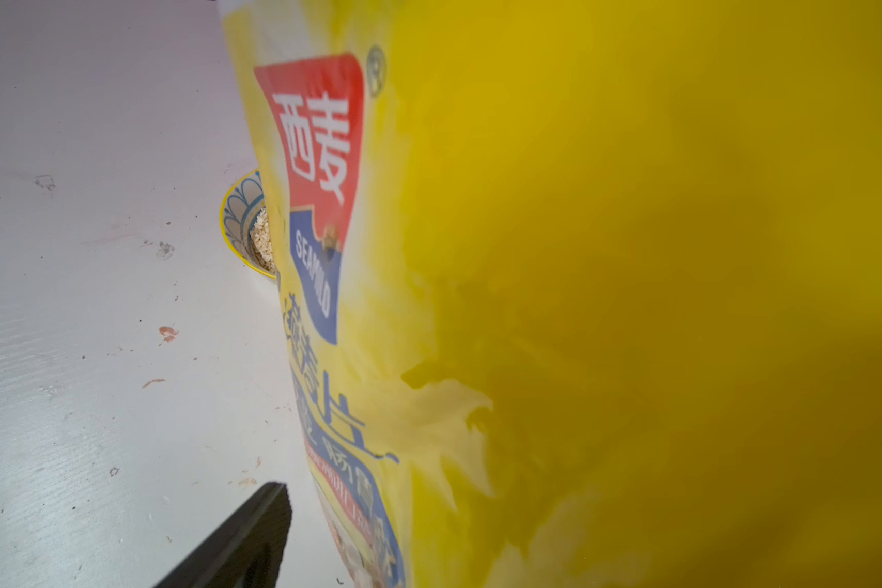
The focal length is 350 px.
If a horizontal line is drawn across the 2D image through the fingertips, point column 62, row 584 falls below it.
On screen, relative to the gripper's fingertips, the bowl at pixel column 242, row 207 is higher.
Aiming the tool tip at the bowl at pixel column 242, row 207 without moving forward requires 15.0 cm to the left and 2.9 cm up.
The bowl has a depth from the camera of 27.2 cm.
